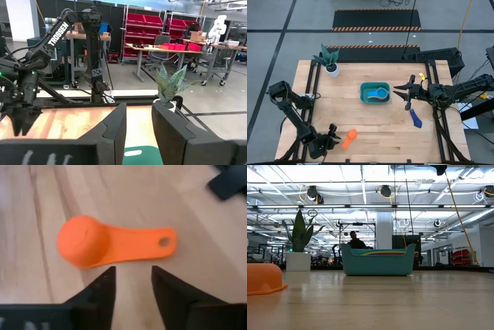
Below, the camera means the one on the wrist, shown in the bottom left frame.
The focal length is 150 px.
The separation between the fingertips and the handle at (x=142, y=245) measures 6 centimeters.
